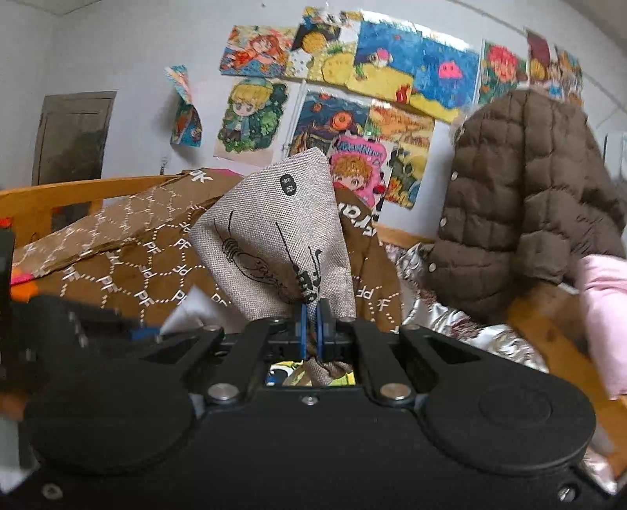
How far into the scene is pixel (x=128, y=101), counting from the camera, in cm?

Roughly 101.0 centimetres from the viewpoint.

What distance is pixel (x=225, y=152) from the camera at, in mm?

Depth: 1057 millimetres.

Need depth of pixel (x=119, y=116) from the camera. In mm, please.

I'd estimate 1027 millimetres.

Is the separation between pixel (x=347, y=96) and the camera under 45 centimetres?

Nope

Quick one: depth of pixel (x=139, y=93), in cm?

100.1 centimetres, roughly.

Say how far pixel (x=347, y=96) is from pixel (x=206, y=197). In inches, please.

That's roughly 27.0 inches.

